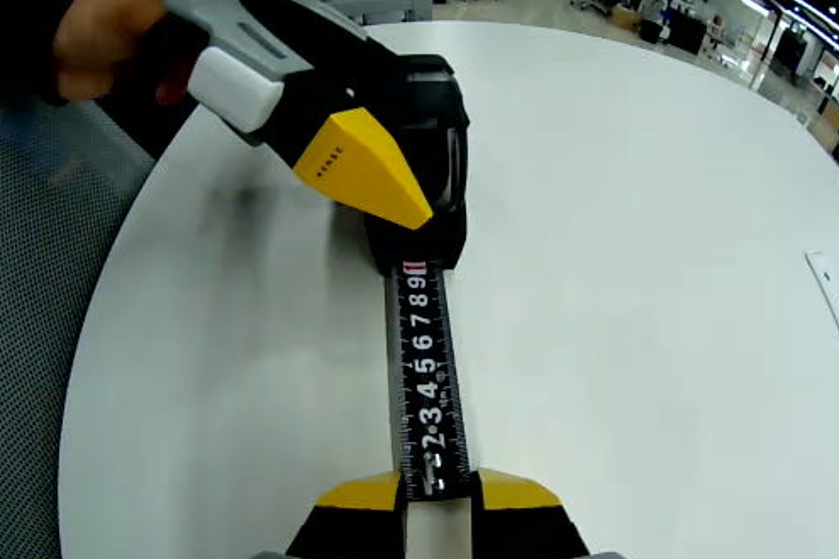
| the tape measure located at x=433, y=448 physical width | 2.3 centimeters |
